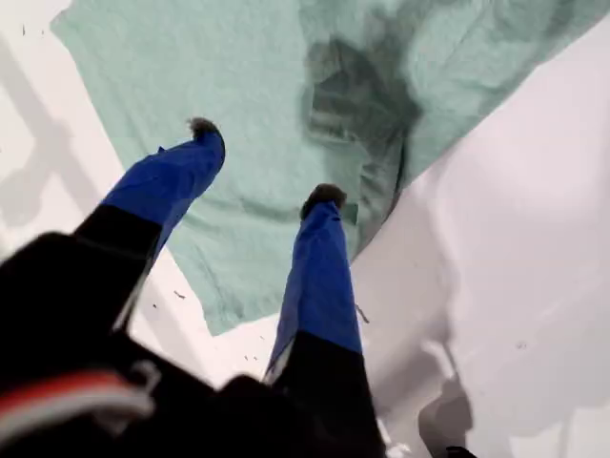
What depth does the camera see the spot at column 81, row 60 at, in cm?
34.3cm
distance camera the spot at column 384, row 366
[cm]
34.9cm
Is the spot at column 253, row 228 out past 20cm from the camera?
Yes
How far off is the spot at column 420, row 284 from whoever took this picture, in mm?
318mm
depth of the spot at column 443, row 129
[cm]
26.9cm
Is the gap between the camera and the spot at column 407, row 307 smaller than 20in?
Yes
